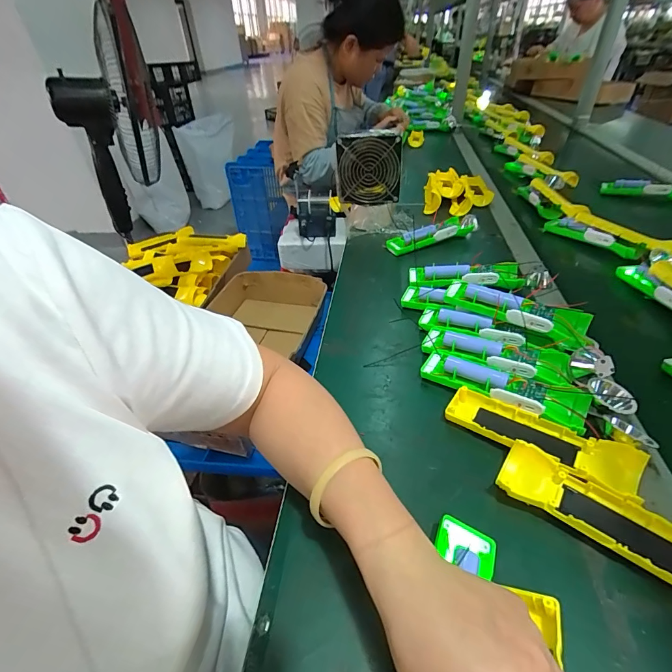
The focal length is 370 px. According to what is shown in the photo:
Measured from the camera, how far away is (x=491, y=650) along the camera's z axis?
0.175 m

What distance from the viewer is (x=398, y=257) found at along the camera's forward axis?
66.8 cm

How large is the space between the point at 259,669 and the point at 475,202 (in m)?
0.864

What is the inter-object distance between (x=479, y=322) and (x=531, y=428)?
5.76 inches

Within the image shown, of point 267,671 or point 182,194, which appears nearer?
point 267,671

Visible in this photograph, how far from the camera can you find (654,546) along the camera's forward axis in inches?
11.16

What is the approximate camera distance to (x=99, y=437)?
0.182 m

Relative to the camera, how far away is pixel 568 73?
182.5 cm

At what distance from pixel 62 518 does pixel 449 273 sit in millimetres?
523

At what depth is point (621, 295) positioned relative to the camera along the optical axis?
23.33 inches

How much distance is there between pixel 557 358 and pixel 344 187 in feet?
1.634

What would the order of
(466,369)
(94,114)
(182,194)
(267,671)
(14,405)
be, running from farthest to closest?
1. (182,194)
2. (94,114)
3. (466,369)
4. (267,671)
5. (14,405)

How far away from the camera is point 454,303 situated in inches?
18.62

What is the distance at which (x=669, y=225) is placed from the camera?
82.7cm

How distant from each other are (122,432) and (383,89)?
9.411 ft

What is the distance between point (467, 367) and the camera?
403mm

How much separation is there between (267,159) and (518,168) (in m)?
1.358

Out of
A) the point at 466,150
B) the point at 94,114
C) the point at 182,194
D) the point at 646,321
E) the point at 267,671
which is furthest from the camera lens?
the point at 182,194

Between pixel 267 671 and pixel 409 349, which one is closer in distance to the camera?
pixel 267 671

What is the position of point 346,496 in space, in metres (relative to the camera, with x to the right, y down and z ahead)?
(0.007, 0.104, 0.239)

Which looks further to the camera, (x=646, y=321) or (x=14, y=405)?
(x=646, y=321)

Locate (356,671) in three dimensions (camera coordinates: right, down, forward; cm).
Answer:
(1.3, 21.7, 23.9)

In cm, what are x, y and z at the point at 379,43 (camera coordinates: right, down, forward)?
(12.0, -79.4, 100.5)
